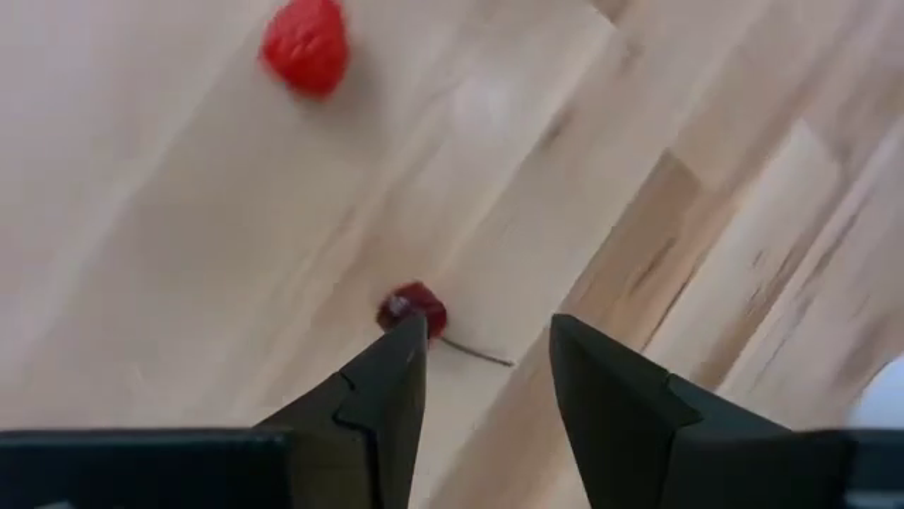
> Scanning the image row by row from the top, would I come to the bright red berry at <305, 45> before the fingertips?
Yes.
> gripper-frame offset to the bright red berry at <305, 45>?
Left by 50 mm; up by 67 mm; forward by 35 mm.
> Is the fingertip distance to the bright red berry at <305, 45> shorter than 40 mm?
No.
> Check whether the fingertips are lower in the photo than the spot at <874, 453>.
No.
